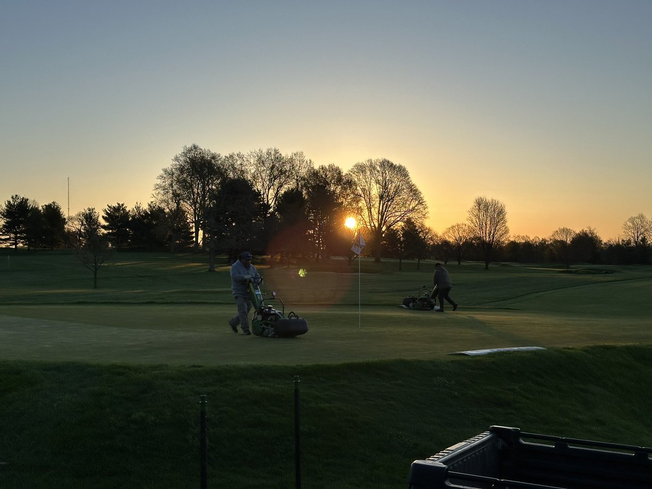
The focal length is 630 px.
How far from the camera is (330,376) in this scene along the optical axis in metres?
11.2

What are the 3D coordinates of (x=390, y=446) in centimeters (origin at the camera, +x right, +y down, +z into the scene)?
(98, 305, 949)

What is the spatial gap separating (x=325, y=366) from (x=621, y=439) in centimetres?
531

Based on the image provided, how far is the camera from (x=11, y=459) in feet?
28.1

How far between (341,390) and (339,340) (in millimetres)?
5399

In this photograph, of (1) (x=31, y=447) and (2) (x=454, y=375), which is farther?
(2) (x=454, y=375)

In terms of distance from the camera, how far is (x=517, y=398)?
1184cm

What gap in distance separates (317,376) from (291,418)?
4.78 feet

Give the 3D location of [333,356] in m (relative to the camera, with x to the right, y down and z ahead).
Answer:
(0.15, 2.33, 13.19)

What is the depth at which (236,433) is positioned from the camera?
9227mm

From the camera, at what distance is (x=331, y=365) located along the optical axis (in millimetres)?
11594

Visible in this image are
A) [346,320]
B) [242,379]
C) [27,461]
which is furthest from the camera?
[346,320]

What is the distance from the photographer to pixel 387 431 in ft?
32.3

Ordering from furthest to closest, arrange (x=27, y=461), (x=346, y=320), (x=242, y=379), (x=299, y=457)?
(x=346, y=320), (x=242, y=379), (x=27, y=461), (x=299, y=457)

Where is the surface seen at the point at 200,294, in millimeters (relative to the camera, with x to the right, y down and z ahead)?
(-9181, 3668, 46031)

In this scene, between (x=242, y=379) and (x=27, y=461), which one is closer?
(x=27, y=461)

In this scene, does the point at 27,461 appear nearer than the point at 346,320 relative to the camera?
Yes

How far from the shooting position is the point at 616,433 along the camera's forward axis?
36.8ft

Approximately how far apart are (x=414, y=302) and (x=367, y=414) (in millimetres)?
21221

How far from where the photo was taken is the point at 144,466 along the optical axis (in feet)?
27.8

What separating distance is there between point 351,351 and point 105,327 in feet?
27.9

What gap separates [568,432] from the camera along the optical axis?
35.5ft

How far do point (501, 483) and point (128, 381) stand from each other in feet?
25.7
